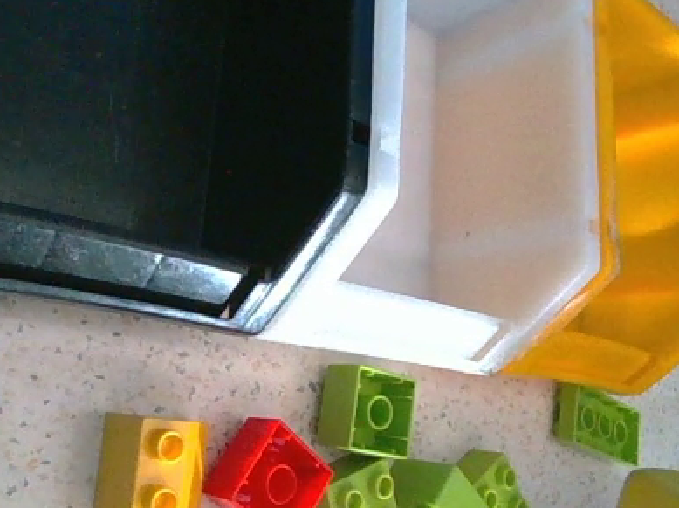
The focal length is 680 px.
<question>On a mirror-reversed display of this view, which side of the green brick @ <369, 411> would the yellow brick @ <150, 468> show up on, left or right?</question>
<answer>right</answer>
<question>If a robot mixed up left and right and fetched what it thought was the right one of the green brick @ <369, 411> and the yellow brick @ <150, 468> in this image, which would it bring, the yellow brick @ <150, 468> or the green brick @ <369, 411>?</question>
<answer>the yellow brick</answer>
